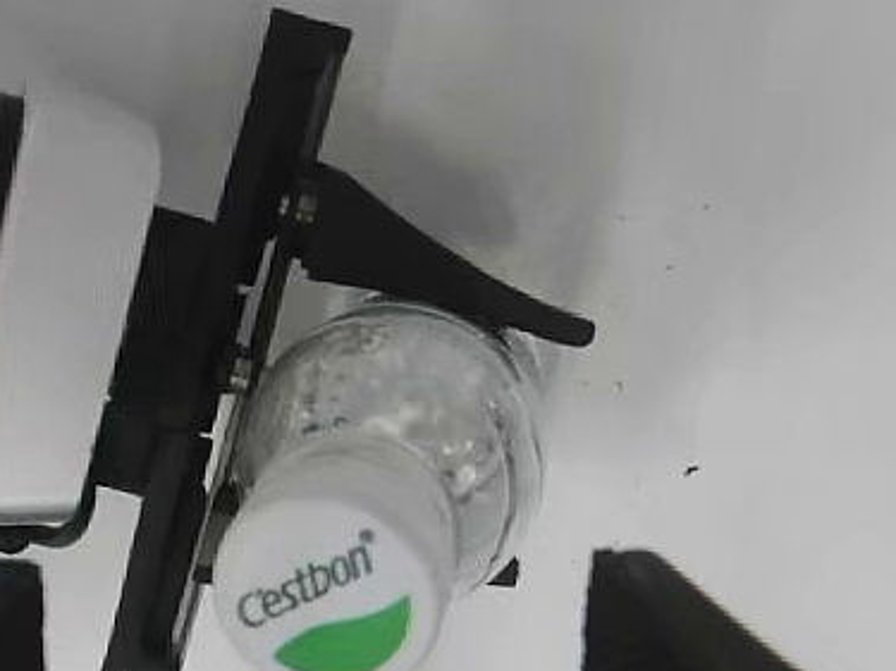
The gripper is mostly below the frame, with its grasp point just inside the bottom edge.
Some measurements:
**Gripper needs to go left or right to reach the bottle?**
Right.

**Ignoring left-right and up-down, how far ahead of the fingers along the gripper's pointing direction is the white cap? (in mm) Roughly is fine.**
Around 28 mm.

**Is the white cap left or right of the gripper, and by how much? (in mm) Roughly is fine.**
3 mm right.

**What advance is still needed to bring the fingertips level with the bottle? (in mm) Roughly is fine.**
Around 46 mm.

